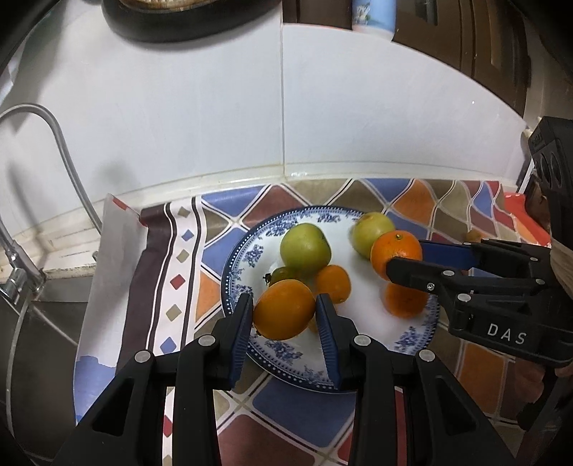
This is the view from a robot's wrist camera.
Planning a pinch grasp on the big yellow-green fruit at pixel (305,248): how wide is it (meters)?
0.045 metres.
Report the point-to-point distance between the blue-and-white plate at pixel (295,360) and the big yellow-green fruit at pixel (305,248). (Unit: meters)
0.095 metres.
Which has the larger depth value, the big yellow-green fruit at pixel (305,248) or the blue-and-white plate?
The big yellow-green fruit.
